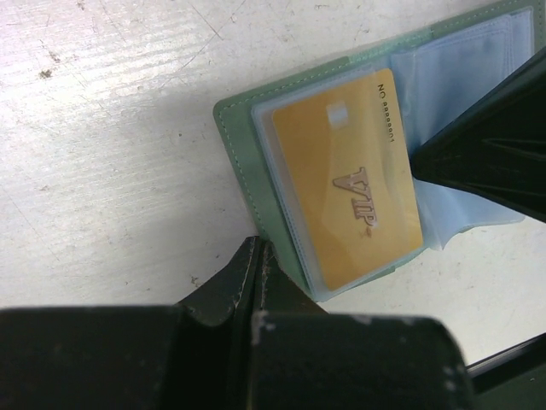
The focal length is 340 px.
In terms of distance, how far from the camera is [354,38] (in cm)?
13.8

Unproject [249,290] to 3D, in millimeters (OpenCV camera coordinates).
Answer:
(-6, 22, 89)

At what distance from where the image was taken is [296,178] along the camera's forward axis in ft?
0.46

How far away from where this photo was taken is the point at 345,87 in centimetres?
13.6

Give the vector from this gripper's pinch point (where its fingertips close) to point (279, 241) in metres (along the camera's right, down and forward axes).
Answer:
(0.009, -0.002, 0.004)

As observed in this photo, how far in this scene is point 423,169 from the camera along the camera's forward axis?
14.7 cm

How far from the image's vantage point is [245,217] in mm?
147

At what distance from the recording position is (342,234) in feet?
0.49

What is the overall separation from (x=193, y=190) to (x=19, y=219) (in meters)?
0.07

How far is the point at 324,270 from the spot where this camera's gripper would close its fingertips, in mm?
32

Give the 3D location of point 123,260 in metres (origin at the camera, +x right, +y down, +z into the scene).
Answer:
(-0.061, 0.021, 0.138)

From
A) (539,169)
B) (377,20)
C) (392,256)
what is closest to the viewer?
(539,169)

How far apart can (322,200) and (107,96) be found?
9.2cm

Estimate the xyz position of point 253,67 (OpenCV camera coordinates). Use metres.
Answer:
(-0.007, -0.055, 0.131)

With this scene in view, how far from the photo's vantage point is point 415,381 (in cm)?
2.9

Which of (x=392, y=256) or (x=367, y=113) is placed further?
(x=392, y=256)

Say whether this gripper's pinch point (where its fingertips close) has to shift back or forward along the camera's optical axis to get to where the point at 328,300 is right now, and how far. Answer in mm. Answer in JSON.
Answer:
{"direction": "forward", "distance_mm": 23}

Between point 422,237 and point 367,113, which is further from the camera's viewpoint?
point 422,237

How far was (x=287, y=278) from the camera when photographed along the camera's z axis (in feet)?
0.32

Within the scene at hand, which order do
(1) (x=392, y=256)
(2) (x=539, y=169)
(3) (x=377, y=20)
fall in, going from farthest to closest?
1. (1) (x=392, y=256)
2. (3) (x=377, y=20)
3. (2) (x=539, y=169)

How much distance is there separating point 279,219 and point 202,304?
7.7cm

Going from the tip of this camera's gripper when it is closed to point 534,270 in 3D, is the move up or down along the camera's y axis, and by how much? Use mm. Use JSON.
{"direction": "down", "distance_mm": 21}

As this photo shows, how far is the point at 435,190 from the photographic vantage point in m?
0.17

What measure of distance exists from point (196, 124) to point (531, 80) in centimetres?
11.2

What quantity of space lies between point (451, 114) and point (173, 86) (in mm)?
124

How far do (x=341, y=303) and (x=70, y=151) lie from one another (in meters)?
0.14
